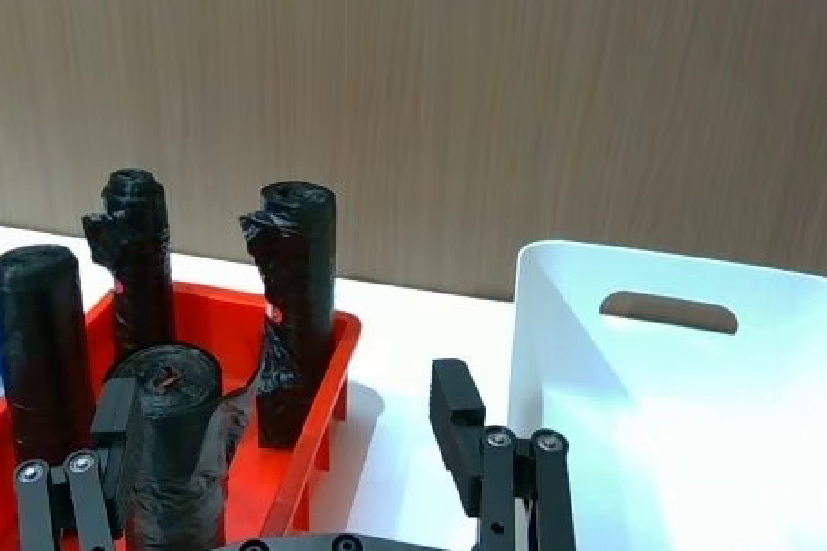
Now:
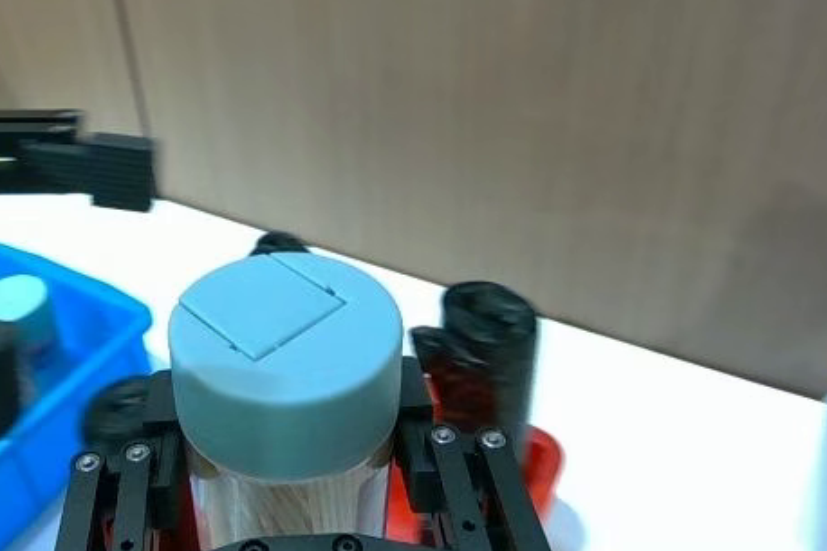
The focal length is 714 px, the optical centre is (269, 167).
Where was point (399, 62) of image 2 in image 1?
[212, 68]
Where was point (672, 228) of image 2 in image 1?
[423, 183]
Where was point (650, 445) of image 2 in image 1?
[424, 346]
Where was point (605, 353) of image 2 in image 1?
[387, 296]
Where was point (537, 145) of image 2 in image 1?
[322, 127]
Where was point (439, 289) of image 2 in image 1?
[253, 269]
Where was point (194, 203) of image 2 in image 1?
[24, 224]
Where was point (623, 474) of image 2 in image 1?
[407, 365]
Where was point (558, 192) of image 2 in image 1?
[341, 165]
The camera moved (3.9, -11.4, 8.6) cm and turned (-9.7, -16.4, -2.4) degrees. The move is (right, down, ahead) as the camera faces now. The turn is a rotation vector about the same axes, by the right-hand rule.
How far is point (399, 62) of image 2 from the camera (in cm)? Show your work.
In image 1: (212, 68)
Lens distortion: small
Corrected for the turn = (212, 68) rotated by (9.7, 16.4, 2.4) degrees = (428, -62)
Shift in y = -62 - 62 = -124 px
Pixels from centre = -62 - 167 = -229 px
Depth = (focal length * move down - pixels from centre * move ahead) / shift = (714 * (-11.4) - (-229) * 8.6) / (-124) = (-8139.6 - (-1969.4)) / (-124) = -6170.2 / (-124) = 49.8 cm
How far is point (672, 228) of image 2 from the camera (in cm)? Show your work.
In image 1: (423, 183)
Lens distortion: small
Corrected for the turn = (423, 183) rotated by (9.7, 16.4, 2.4) degrees = (663, 67)
Shift in y = 67 - 228 = -161 px
Pixels from centre = 67 - 167 = -100 px
Depth = (focal length * move down - pixels from centre * move ahead) / shift = (714 * (-11.4) - (-100) * 8.6) / (-161) = (-8139.6 - (-860)) / (-161) = -7279.6 / (-161) = 45.2 cm
